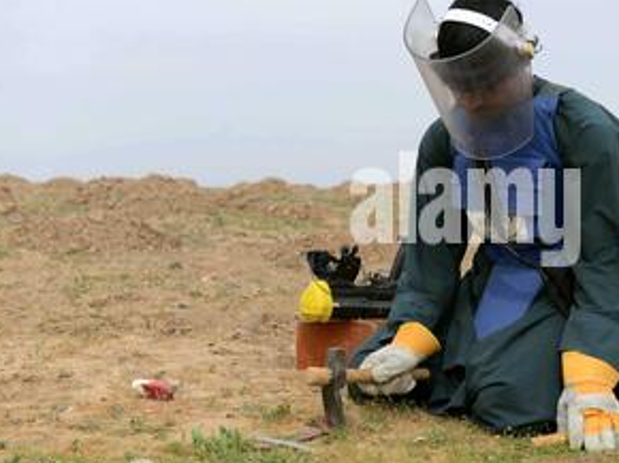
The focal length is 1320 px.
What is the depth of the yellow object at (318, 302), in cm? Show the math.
Endpoints: (315, 278), (315, 322)
True size ≈ 18.6 cm
Apparent size = 322 - 278 = 44 px
Distance from the camera = focal length × true size / apparent size = 1320 × 18.6 / 44 = 558.0 cm
